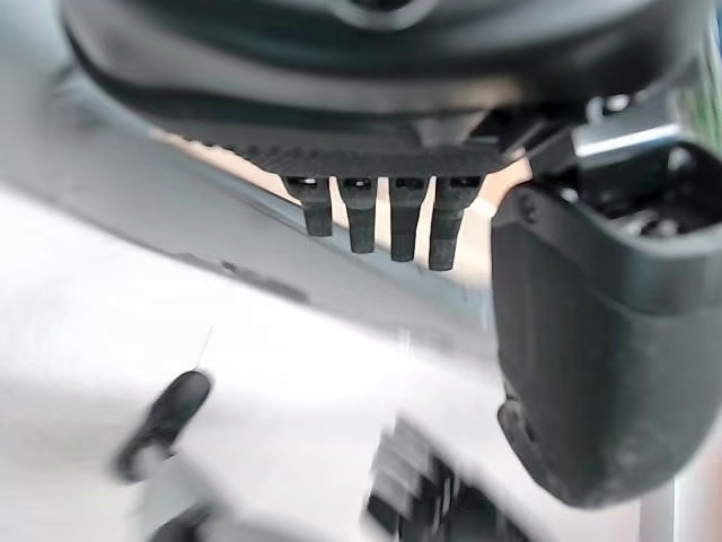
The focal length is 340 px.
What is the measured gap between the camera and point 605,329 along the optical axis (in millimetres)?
52

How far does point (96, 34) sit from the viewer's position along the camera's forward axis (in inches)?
1.66

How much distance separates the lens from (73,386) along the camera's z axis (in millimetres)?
475

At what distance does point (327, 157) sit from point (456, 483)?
0.313 m

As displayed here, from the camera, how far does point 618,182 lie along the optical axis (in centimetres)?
5.1

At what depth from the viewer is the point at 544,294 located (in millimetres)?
61

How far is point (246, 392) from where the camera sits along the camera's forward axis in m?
0.621

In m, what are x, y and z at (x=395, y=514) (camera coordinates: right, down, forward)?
(0.014, 0.188, 0.281)

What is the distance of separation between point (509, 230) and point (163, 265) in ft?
1.981

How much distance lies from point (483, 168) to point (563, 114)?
0.019 meters

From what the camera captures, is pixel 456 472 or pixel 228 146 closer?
pixel 228 146

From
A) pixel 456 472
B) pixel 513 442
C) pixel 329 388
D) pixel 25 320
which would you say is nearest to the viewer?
pixel 513 442

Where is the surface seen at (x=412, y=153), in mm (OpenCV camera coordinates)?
(6, -23, 60)

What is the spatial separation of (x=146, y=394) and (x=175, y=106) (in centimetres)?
61.4

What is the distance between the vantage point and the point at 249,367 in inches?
24.69

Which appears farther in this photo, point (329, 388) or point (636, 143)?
point (329, 388)

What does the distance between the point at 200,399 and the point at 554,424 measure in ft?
1.876

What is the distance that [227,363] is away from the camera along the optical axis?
602 mm

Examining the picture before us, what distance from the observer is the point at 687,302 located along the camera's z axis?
45mm

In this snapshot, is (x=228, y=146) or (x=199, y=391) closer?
(x=228, y=146)

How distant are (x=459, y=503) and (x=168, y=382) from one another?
483mm

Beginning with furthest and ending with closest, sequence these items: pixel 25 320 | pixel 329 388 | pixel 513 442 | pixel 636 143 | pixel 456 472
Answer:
pixel 329 388 → pixel 25 320 → pixel 456 472 → pixel 513 442 → pixel 636 143

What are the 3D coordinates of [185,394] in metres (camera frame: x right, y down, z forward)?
(-0.287, 0.165, 0.510)
